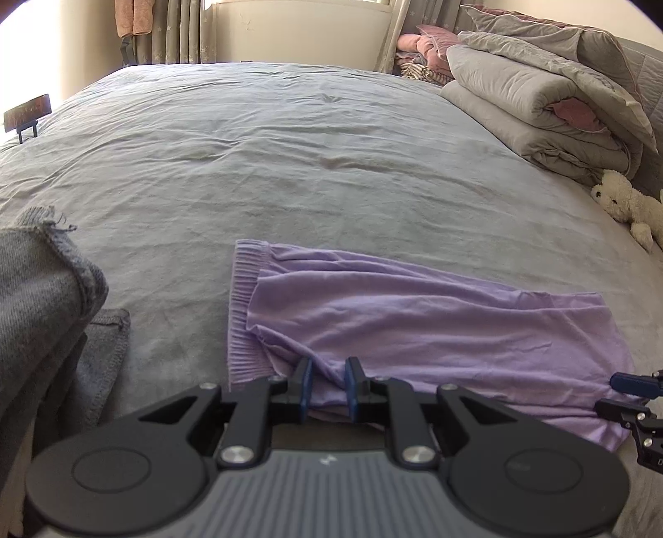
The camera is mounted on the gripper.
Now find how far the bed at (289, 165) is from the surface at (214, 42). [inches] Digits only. 84.7
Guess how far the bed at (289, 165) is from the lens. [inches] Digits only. 13.8
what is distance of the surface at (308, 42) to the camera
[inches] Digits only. 66.0
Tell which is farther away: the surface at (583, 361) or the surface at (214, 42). surface at (214, 42)
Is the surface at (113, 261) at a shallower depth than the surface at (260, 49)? Yes
